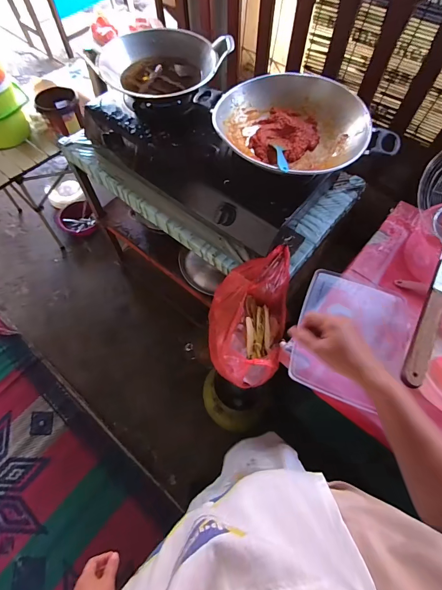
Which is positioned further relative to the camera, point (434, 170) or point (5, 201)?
point (5, 201)

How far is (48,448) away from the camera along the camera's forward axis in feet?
3.933

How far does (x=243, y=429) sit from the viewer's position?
3.488ft

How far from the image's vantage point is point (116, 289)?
153.6 cm

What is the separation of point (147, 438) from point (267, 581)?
1.121 meters

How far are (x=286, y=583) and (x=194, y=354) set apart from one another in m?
1.079

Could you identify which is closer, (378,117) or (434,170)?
(434,170)

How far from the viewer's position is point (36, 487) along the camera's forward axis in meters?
1.148

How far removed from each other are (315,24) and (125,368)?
63.12 inches

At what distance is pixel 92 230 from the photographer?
5.306 feet

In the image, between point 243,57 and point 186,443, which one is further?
point 243,57

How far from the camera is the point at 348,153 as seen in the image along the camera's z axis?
0.680 m

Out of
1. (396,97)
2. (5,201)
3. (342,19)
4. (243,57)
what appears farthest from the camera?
(5,201)

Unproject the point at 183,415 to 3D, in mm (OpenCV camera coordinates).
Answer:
(-148, 476, 1230)

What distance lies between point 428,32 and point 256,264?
99.4 cm

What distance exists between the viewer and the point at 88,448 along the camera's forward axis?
1190mm

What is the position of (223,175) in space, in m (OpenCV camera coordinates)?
(0.006, -0.303, 0.755)

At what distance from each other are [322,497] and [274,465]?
349mm

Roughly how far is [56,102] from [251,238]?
1.030 meters

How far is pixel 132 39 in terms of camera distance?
0.792 meters

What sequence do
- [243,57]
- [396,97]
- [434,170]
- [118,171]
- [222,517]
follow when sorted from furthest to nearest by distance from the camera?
[243,57] > [396,97] > [118,171] > [434,170] > [222,517]

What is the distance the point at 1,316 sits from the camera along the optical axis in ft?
4.542

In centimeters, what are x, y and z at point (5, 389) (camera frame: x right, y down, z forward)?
(-90.0, 39.1, 127.7)
